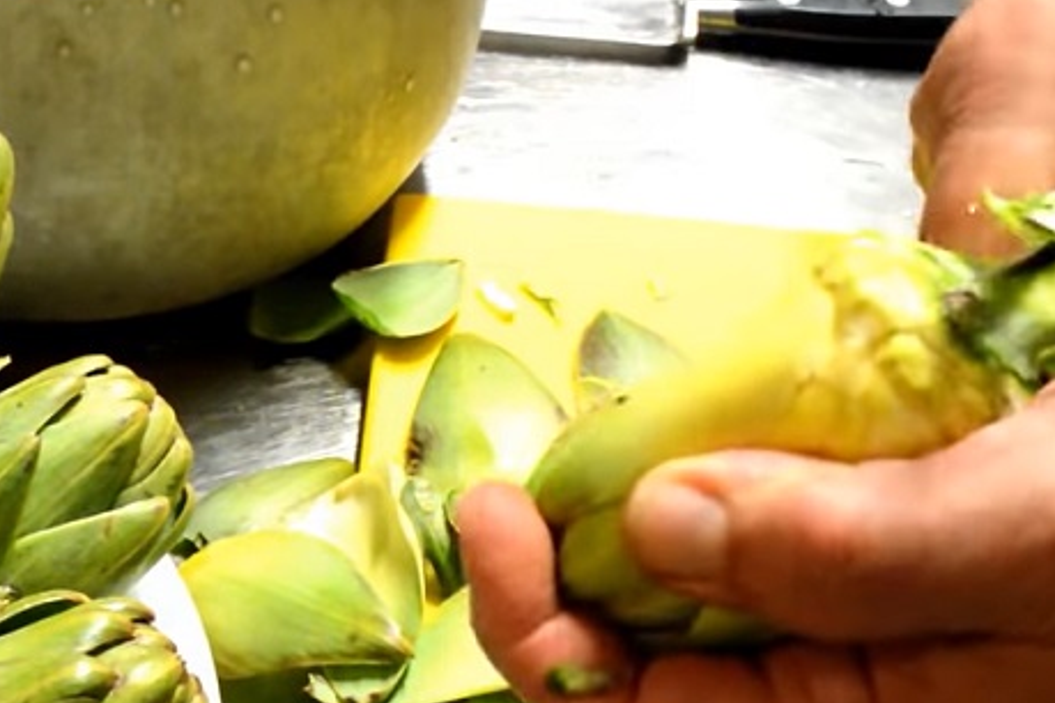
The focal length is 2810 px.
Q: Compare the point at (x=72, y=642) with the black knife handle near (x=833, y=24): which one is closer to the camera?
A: the point at (x=72, y=642)
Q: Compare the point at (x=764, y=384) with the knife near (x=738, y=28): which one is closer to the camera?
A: the point at (x=764, y=384)
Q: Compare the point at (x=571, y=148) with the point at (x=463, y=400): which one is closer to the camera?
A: the point at (x=463, y=400)
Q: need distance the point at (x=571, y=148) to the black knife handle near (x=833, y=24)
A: 126 mm
